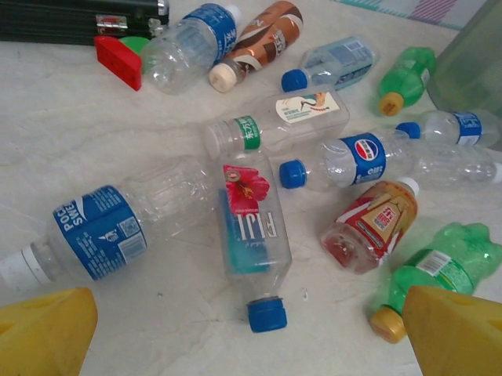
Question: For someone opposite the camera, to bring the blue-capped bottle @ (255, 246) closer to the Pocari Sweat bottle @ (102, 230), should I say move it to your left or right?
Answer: Right.

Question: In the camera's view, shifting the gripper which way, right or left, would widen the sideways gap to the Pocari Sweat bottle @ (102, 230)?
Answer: Right.

